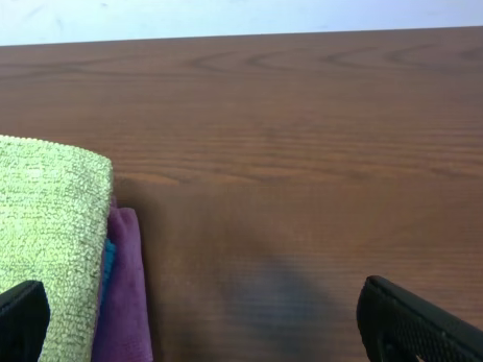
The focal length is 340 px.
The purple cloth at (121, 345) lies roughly 0.131 m from the fingertips.
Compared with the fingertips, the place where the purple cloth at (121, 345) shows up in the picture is lower.
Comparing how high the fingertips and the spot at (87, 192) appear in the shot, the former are lower.
